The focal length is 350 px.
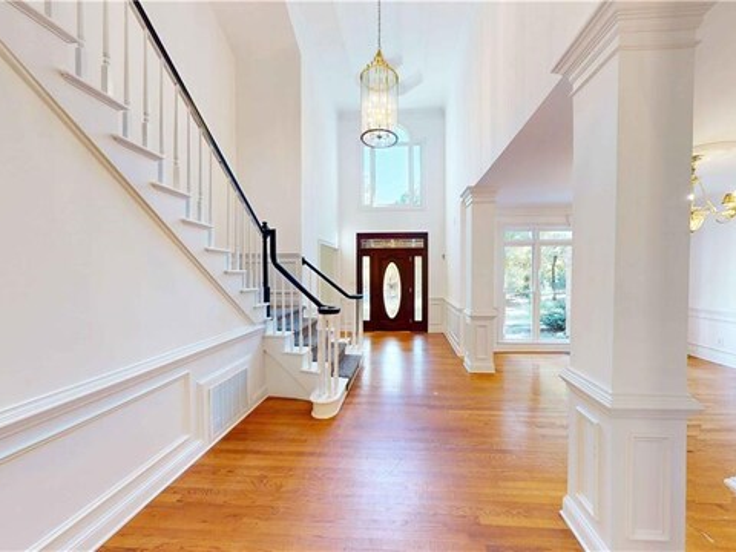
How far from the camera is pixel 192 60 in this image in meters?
4.13

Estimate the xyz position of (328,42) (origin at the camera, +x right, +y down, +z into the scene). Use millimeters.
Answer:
(-545, -3467, 5183)

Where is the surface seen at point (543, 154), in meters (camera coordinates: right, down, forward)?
(1.54, -1.06, 2.90)

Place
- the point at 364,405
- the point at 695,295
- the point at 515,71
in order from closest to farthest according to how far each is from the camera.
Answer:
the point at 515,71, the point at 364,405, the point at 695,295

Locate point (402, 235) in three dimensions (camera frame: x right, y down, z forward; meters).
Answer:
(0.77, -0.86, 7.25)

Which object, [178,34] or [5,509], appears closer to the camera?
[5,509]

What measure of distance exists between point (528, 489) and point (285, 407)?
6.97 feet

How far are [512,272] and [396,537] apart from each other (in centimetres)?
493

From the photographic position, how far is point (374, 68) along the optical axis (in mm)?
3973

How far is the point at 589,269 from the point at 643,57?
0.86m

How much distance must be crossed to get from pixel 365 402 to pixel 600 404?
7.54 feet

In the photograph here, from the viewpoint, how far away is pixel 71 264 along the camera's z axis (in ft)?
5.25

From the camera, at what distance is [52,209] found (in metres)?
1.52

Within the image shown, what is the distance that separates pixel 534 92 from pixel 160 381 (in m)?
2.90

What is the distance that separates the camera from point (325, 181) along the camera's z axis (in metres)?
6.34

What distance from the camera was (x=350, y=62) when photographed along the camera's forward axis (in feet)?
18.4

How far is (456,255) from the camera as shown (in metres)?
5.81

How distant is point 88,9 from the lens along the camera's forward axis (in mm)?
2806

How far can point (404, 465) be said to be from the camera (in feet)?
7.42

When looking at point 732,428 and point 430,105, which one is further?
point 430,105

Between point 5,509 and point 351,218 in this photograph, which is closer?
point 5,509

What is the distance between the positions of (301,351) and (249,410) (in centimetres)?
67

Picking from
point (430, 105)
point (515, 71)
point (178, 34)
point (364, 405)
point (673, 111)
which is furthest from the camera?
point (430, 105)
